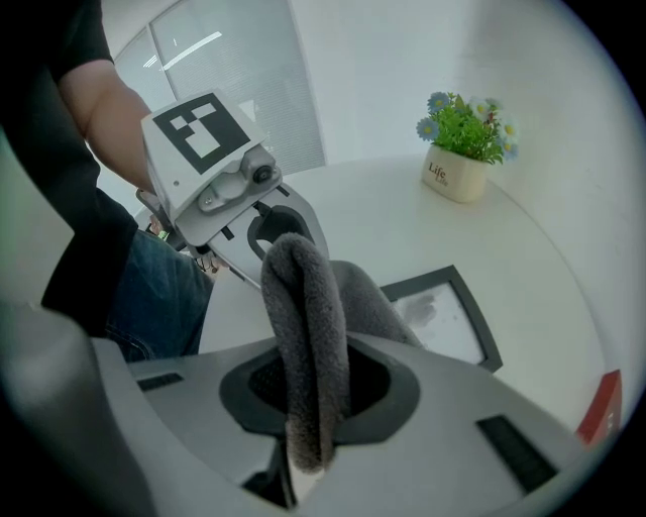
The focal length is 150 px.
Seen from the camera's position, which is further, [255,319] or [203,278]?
[203,278]

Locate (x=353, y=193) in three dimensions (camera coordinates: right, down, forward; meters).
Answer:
(0.057, -0.119, 0.272)

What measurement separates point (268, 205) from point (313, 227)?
5.1 centimetres

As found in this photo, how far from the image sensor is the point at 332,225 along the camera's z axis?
0.745 feet

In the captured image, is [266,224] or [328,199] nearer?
[266,224]

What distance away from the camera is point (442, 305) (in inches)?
4.75

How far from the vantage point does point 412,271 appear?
0.516 feet

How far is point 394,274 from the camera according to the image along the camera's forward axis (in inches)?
6.29

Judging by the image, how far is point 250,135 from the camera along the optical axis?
9.6 centimetres

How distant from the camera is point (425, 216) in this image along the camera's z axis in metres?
0.203

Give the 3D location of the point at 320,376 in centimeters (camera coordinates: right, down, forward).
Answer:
(-0.2, 5.6, 6.0)

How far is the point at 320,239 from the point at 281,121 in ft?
4.932

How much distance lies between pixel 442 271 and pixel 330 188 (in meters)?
0.252

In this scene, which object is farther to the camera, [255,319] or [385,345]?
[255,319]

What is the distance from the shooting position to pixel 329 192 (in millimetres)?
290

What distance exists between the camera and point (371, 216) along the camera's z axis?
0.733 ft

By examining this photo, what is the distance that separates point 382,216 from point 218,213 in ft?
0.683
